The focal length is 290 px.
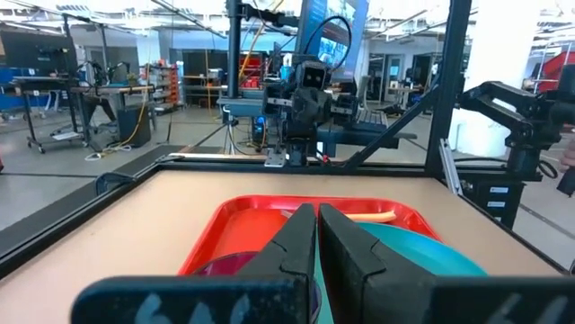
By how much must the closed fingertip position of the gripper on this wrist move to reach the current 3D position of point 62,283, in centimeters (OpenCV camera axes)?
(-29.8, 13.0, 25.4)

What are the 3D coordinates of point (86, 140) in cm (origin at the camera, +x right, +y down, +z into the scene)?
(-338.3, -39.6, 479.4)

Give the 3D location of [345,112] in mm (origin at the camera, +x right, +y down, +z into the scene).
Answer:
(111, -106, 589)

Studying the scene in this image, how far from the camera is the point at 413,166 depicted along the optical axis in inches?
31.86

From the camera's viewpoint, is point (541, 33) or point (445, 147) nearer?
point (445, 147)

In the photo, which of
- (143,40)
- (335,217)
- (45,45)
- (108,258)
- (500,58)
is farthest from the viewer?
(143,40)

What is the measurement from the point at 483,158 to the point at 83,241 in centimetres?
100.1

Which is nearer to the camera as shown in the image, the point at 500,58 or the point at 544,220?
the point at 544,220

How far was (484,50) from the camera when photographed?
3.482 m

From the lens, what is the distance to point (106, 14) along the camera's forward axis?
5147 millimetres

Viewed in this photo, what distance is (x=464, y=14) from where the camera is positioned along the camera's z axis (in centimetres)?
65.7

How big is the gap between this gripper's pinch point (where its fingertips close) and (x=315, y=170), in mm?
671

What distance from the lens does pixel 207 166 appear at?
0.801 m

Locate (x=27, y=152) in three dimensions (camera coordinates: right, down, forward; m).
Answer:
(-3.982, -0.184, 4.364)

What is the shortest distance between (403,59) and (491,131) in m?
2.021

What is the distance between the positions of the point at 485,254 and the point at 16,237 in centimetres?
307.1

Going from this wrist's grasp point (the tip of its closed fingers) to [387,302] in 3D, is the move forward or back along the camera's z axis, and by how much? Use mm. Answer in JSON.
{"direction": "back", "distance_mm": 61}

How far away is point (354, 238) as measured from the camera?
76 mm

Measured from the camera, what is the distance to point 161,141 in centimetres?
494.6

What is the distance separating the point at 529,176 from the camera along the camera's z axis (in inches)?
29.41

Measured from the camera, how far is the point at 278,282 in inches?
1.38

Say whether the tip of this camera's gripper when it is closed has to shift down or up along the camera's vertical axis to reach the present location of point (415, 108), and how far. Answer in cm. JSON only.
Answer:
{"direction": "up", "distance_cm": 16.0}

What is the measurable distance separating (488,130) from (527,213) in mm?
1696

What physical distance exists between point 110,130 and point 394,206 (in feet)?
19.119

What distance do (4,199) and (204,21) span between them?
405.5cm

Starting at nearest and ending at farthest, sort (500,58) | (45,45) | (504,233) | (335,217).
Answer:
(335,217) < (504,233) < (500,58) < (45,45)

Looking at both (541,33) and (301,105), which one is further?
(541,33)
